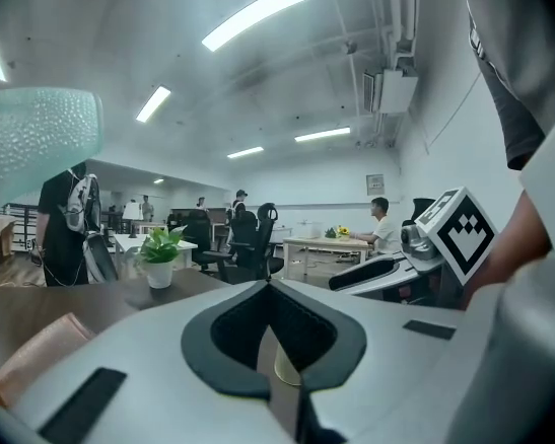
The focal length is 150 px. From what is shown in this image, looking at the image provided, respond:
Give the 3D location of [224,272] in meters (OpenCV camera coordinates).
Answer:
(-0.414, 0.408, 1.159)

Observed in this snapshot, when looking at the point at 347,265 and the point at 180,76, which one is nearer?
the point at 180,76

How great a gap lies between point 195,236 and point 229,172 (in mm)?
4134

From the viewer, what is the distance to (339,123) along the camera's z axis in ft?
10.688

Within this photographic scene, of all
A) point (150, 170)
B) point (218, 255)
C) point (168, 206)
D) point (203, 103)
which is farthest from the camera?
point (168, 206)

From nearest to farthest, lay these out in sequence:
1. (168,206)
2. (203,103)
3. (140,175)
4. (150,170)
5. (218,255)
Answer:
(218,255)
(203,103)
(150,170)
(140,175)
(168,206)

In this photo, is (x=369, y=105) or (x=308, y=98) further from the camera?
(x=308, y=98)

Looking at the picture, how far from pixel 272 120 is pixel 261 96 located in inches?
31.34

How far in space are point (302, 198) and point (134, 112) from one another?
5.163 meters

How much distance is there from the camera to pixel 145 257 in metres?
0.407

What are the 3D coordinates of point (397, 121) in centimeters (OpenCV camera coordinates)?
(281.2, -222.3, 260.9)

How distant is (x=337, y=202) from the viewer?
4176 mm

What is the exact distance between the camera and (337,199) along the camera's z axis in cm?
417.1

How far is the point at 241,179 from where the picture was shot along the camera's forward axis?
17.577 ft

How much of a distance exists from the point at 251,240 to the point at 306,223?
79.8 centimetres

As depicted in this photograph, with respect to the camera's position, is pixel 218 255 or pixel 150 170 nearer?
pixel 218 255

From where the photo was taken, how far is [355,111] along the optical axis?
275.1 cm

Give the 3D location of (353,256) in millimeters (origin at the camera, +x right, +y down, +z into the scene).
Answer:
(1939, 912, 3730)

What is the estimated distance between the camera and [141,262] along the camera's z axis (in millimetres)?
407

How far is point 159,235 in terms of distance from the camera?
44.8 cm

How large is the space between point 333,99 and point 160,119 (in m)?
4.124

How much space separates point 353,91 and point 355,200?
267.0 cm

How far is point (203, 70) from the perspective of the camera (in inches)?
68.30
